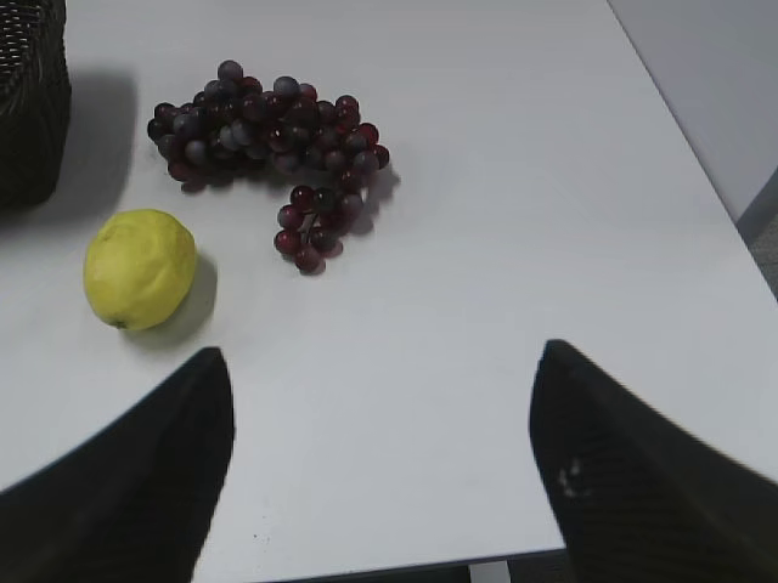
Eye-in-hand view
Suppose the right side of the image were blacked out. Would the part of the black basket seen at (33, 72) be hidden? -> no
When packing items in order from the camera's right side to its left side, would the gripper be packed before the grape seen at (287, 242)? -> yes
